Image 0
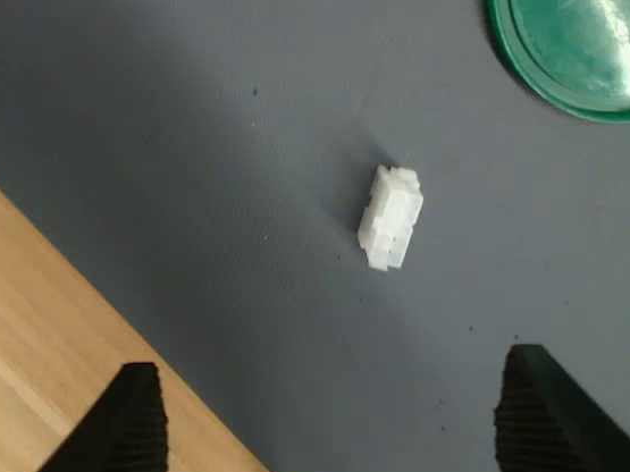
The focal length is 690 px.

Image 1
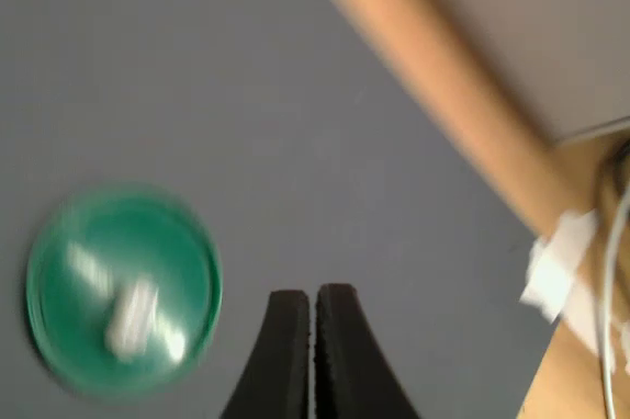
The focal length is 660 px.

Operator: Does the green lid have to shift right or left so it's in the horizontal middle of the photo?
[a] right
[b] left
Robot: [a] right
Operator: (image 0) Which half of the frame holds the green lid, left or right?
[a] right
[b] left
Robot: [a] right
